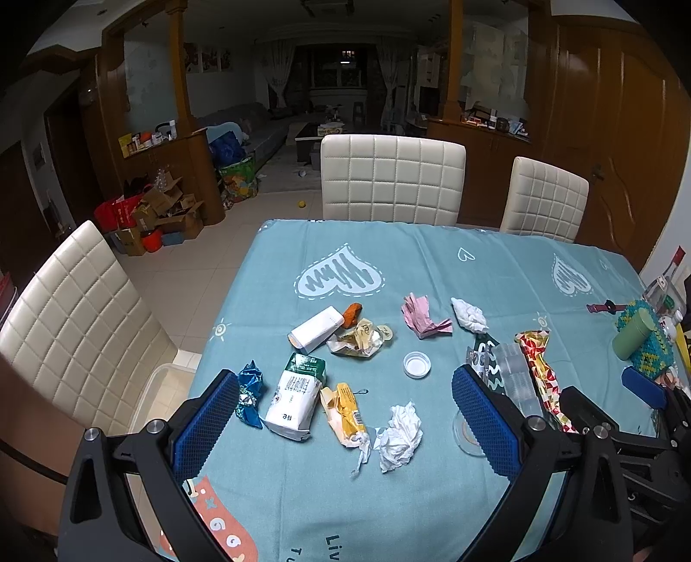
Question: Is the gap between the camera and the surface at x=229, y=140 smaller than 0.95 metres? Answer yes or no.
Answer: No.

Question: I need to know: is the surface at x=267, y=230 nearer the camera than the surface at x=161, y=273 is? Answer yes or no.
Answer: Yes.

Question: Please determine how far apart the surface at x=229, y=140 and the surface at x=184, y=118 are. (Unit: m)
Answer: 0.75

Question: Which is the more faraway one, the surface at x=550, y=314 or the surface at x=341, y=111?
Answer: surface at x=341, y=111

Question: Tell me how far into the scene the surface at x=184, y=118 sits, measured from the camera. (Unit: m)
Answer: 1.46

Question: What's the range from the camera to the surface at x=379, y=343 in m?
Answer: 0.38

